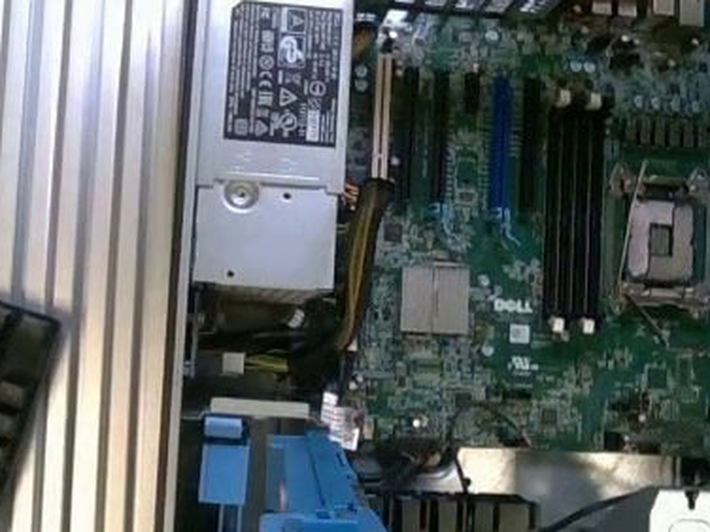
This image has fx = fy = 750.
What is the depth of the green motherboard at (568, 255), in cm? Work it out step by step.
Physical size ≈ 28.6 cm
Edges: (568, 23), (568, 449)
Apparent size = 449 - 23 = 426 px
Distance from the camera = focal length · physical size / apparent size = 750 · 28.6 / 426 = 50.4 cm
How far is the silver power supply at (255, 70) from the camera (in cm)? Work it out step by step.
Physical size ≈ 6.6 cm
Edges: (200, 68), (348, 76)
Apparent size = √((348 - 200)² + (76 - 68)²) = 148 px
Distance from the camera = focal length · physical size / apparent size = 750 · 6.6 / 148 = 33.4 cm
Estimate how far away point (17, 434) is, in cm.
45.0
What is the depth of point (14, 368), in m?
0.45
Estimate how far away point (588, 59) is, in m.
0.50
